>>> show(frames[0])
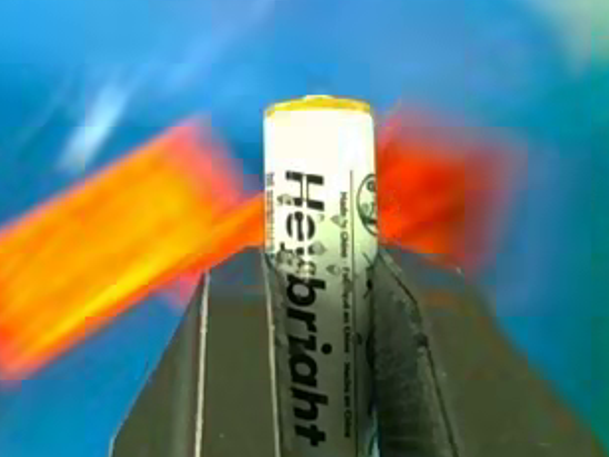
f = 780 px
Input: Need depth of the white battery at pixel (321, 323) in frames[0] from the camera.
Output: 92 mm
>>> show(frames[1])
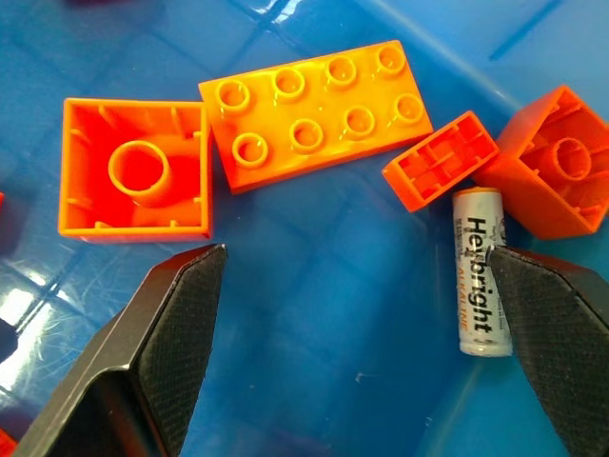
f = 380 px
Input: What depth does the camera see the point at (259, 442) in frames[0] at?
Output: 63 mm
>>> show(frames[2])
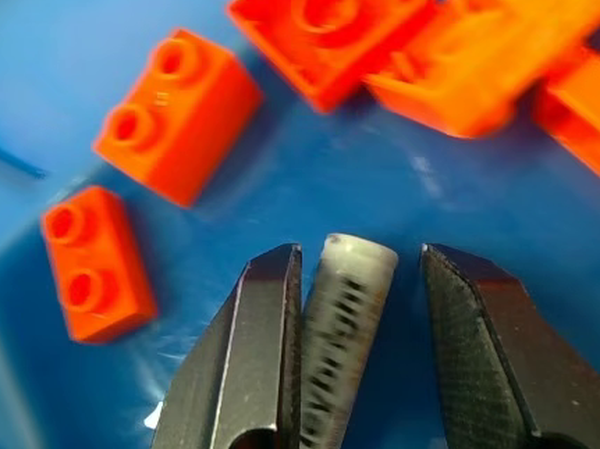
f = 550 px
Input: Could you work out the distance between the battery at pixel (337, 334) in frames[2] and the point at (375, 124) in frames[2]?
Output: 45 mm
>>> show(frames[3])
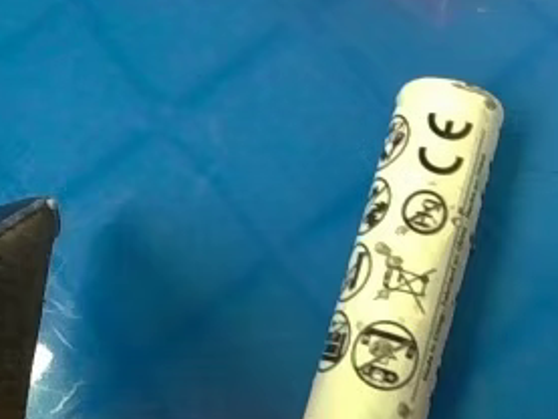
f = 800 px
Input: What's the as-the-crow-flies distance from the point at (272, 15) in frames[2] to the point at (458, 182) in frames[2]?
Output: 53 mm
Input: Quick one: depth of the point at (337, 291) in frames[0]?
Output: 92 mm
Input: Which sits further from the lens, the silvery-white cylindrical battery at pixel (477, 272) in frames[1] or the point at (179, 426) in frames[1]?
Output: the silvery-white cylindrical battery at pixel (477, 272) in frames[1]
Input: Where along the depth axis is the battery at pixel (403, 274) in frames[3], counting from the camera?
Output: 99 mm
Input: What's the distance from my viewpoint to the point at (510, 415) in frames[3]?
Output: 105 mm
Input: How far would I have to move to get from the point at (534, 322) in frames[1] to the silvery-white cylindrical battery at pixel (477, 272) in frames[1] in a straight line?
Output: 31 mm
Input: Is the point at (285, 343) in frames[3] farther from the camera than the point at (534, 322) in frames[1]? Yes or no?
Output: yes
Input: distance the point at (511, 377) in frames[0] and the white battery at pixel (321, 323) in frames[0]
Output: 26 mm
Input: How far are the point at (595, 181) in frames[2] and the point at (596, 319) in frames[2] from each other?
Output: 26 mm
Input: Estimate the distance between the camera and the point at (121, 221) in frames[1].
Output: 103 mm
